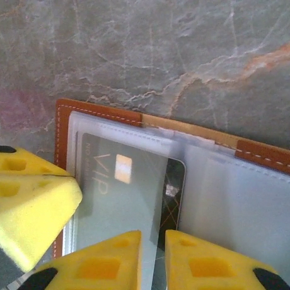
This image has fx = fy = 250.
can u tell if the card located at (120, 196) is left or right of gripper
Answer:
Left.
In the eye-in-hand camera, how far vertically is the card located at (120, 196) from the gripper's approach line? In cm, please.
Answer:
Up 0.4 cm.
Where along the depth axis is the card located at (120, 196), counting from the camera? In cm, please.
Answer:
11.3 cm.
